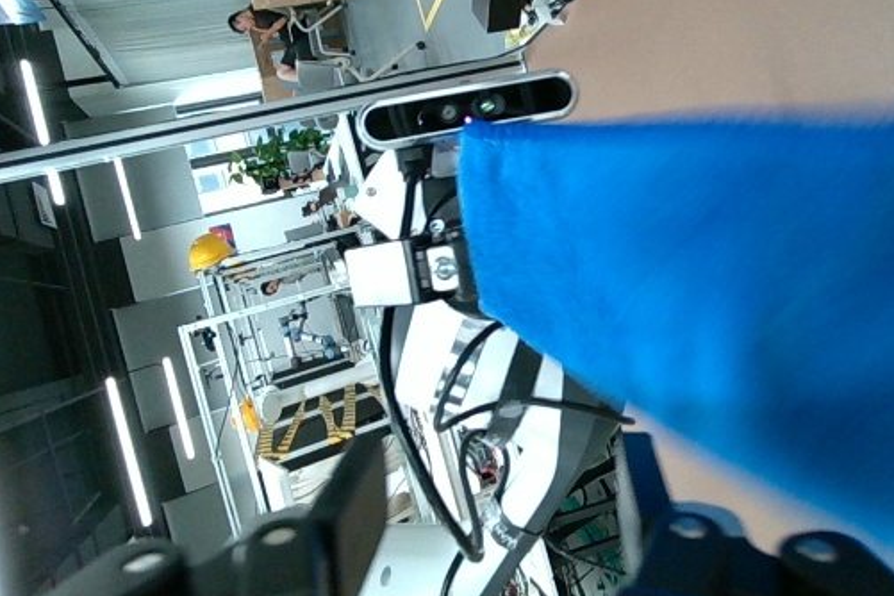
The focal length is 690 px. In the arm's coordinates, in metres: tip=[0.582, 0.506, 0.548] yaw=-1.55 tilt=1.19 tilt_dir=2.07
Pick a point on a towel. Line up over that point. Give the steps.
Towel: pixel (777, 282)
Going straight down, the gripper lands at: (627, 415)
Gap right in the picture ≈ 0.012 m
Gap up in the picture ≈ 0.042 m
Picture right, in the arm's axes = (cos(yaw), sin(yaw)) = (cos(-1.55), sin(-1.55)) = (0.021, -1.000)
Picture up, in the arm's axes = (-sin(yaw), cos(yaw)) = (1.000, 0.021)
Move = gap right * picture right + gap up * picture up = 0.012 * (0.021, -1.000) + 0.042 * (1.000, 0.021) = (0.042, -0.011) m
Target = tip + move = (0.582, 0.506) + (0.042, -0.011) = (0.624, 0.495) m
Length of the move = sqrt(0.042^2 + (-0.011)^2) = 0.043 m
Lined up to begin with (within 0.02 m)? 0.043 >= 0.02, so no
